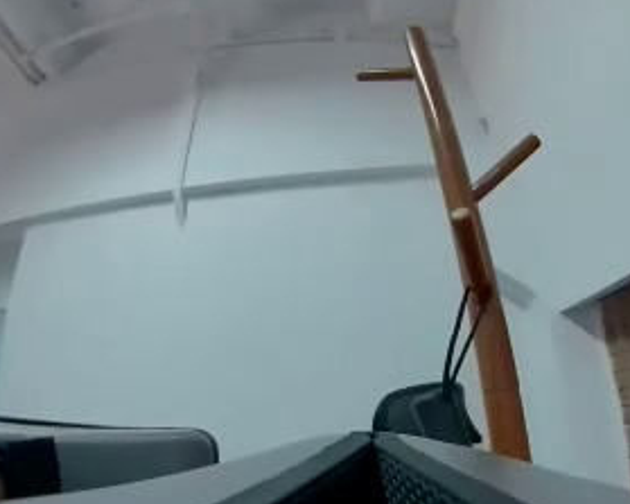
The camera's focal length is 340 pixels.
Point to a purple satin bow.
I can't see the purple satin bow here.
